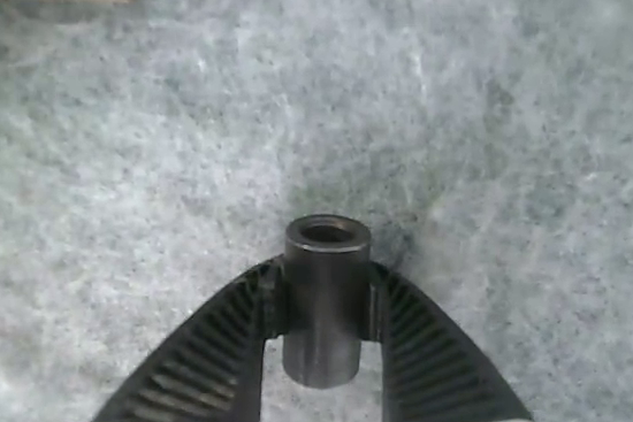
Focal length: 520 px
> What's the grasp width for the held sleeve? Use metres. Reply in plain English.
It measures about 0.019 meters.
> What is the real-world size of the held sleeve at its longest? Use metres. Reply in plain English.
Around 0.039 meters, longest side.
